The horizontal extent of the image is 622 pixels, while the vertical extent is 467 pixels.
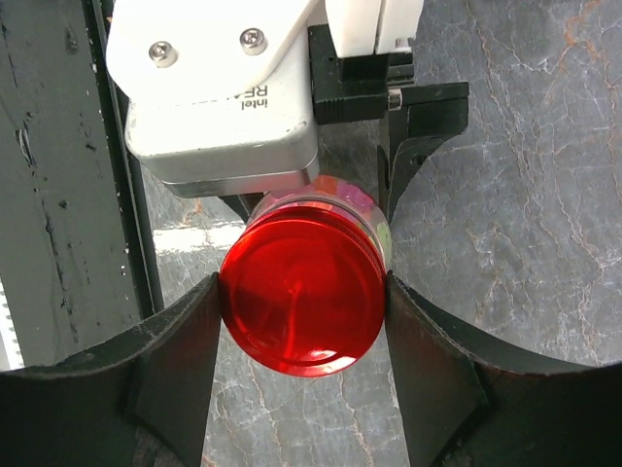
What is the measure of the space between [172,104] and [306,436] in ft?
1.01

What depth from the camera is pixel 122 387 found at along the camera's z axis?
0.07 meters

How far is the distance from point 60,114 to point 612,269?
41.2 cm

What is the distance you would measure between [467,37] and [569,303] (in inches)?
7.81

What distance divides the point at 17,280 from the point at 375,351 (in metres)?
0.29

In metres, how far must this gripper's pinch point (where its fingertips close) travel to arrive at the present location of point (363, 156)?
0.14

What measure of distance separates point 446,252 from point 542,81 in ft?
0.42

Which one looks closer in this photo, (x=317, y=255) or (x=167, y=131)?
(x=167, y=131)

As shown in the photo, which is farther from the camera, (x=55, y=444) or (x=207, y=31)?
(x=207, y=31)

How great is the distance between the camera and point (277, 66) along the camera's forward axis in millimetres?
81

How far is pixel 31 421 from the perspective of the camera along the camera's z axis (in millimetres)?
50

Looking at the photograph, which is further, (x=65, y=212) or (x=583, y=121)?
(x=65, y=212)

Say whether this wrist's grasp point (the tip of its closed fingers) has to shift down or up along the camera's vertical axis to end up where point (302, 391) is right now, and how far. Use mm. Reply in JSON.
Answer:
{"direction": "down", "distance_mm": 107}

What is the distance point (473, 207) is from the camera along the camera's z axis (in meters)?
0.27

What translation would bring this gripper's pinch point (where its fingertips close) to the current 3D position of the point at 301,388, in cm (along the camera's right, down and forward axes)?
(-0.4, 10.4, 15.9)

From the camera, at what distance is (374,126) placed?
0.26 meters

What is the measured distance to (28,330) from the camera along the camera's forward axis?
1.037 feet

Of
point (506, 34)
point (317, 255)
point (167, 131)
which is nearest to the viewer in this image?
point (167, 131)

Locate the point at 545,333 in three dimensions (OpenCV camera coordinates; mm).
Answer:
(175, 73, 279)

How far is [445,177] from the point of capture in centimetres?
26.2

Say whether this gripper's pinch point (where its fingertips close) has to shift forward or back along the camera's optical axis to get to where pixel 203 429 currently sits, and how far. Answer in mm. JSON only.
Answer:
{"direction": "back", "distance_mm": 32}

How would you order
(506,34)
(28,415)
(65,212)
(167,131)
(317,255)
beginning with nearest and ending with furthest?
(28,415) < (167,131) < (317,255) < (506,34) < (65,212)

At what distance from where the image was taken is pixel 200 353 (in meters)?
0.11

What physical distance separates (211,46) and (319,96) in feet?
0.08

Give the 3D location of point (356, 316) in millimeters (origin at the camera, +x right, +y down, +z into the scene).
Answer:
(17, 30, 138)

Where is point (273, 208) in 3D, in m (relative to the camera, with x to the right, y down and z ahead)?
(-0.014, -0.010, 0.149)

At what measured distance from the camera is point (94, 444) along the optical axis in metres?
0.06
